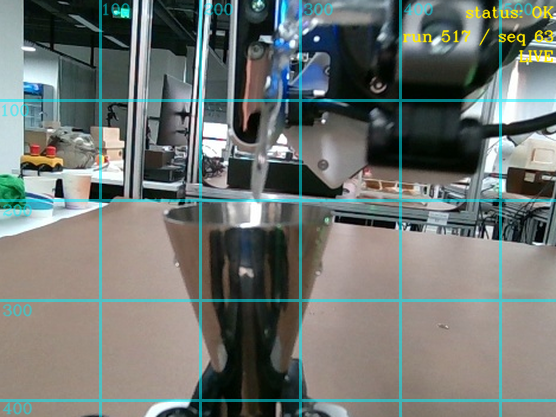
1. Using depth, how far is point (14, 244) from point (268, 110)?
665 mm
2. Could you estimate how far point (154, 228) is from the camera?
967 mm
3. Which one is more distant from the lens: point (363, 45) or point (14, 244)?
point (14, 244)
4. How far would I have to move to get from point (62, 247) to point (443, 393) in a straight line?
623 mm
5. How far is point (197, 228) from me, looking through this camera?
106 mm
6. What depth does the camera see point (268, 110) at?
226 mm
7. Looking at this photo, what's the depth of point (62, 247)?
753 mm
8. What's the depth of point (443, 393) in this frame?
395 mm
